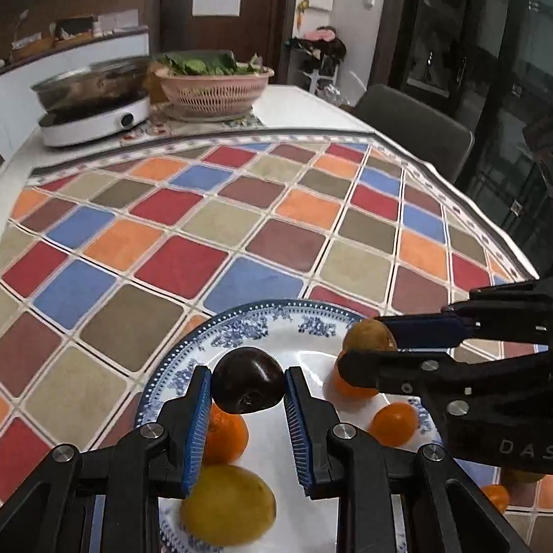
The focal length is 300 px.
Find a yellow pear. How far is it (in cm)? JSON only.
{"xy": [226, 504], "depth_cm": 11.8}
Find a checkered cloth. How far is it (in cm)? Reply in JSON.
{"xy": [202, 231], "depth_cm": 30.9}
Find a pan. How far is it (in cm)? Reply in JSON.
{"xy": [92, 85], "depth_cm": 37.9}
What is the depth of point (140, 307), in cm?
24.4
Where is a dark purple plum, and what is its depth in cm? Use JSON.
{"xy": [248, 380], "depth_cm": 10.2}
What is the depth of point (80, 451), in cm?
16.4
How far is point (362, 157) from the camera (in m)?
0.48
